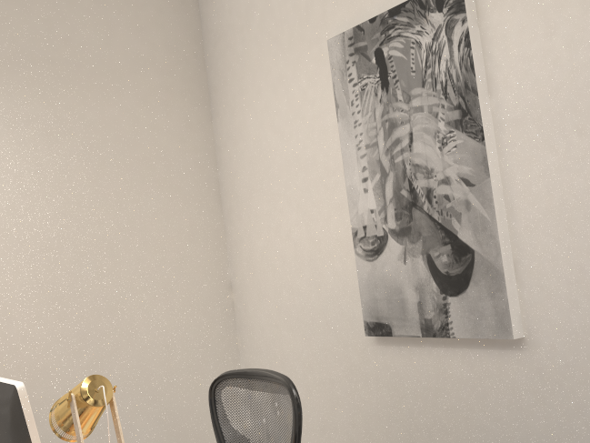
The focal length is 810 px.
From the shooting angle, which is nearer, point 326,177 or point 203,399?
point 326,177

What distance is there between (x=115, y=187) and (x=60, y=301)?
0.59m

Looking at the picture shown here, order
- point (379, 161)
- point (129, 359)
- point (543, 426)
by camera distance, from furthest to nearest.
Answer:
1. point (129, 359)
2. point (379, 161)
3. point (543, 426)

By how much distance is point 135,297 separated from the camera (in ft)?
12.5

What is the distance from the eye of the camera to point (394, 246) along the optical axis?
2993mm

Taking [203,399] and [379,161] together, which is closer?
[379,161]

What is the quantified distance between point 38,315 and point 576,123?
2.37 metres

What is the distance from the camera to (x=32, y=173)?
11.7 ft

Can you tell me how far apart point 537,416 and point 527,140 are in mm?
860

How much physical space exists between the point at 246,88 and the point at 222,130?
31 cm

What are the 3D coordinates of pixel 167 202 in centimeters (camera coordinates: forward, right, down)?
(394, -63, -9)

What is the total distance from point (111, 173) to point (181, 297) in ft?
2.28

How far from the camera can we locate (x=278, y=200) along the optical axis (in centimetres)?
368

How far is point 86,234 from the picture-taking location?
12.1ft

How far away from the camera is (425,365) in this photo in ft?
9.77

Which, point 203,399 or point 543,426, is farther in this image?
point 203,399

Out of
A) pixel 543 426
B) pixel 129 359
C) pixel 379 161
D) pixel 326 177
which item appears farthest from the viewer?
pixel 129 359

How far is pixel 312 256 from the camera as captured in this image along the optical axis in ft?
11.5

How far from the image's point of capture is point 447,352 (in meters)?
2.88

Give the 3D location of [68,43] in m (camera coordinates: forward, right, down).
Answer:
(3.74, -1.07, -0.84)

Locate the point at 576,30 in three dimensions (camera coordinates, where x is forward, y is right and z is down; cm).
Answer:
(235, 81, -55)

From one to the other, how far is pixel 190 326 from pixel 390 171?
1.47 m

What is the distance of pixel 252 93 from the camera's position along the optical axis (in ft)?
12.5
